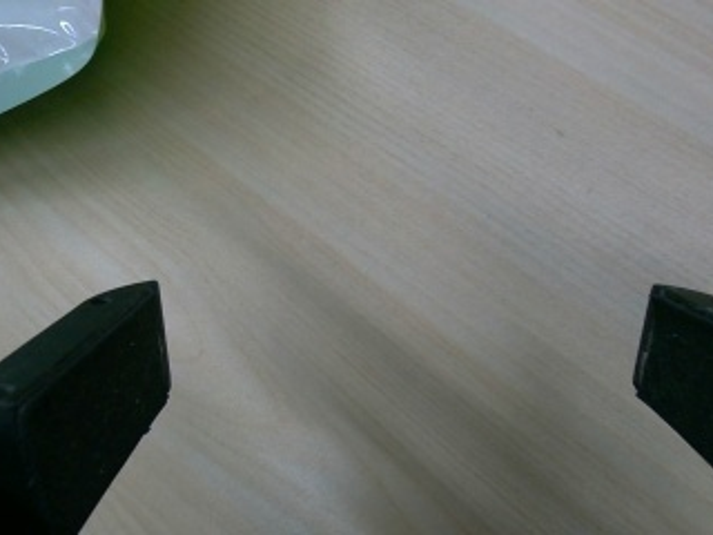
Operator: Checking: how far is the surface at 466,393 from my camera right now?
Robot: Roughly 0.129 meters.
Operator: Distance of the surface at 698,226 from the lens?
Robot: Roughly 0.125 meters.
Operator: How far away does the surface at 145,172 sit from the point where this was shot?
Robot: Roughly 0.158 meters.
